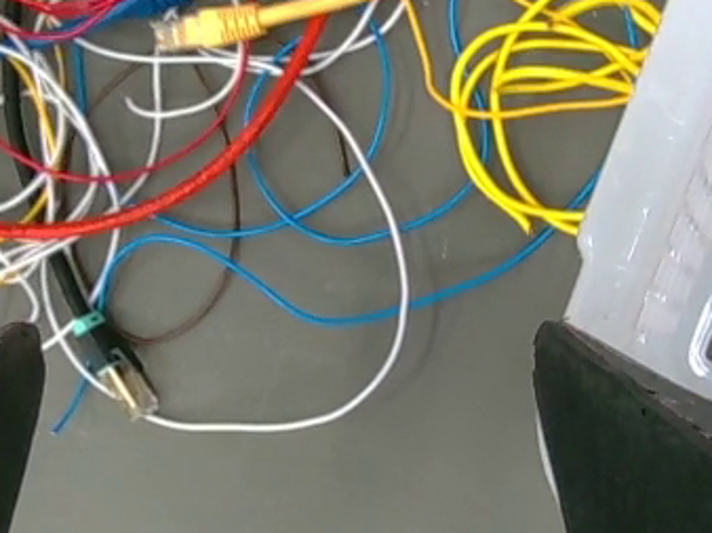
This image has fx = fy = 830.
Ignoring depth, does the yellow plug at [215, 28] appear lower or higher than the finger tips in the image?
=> higher
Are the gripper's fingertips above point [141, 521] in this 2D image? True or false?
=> true
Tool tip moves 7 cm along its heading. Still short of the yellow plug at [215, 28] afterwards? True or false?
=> true
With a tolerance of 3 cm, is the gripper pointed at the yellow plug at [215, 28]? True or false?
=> false
